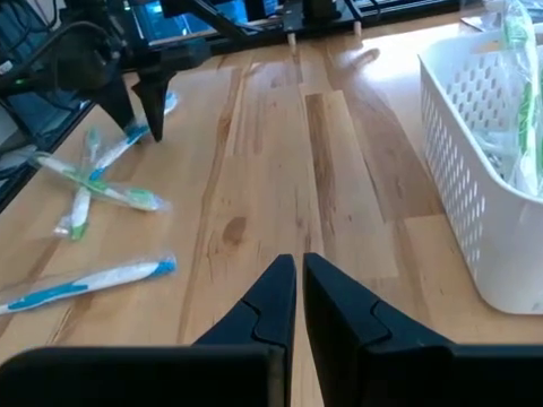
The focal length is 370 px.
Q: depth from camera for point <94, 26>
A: It's roughly 12 inches from the lens.
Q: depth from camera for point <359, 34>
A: It's roughly 22 inches from the lens.
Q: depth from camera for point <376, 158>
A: It's roughly 13 inches from the lens.
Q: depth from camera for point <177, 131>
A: It's roughly 17 inches from the lens.
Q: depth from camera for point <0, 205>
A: It's roughly 14 inches from the lens.
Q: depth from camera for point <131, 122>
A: It's roughly 16 inches from the lens.
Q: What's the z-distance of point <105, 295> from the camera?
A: Its depth is about 10 inches.
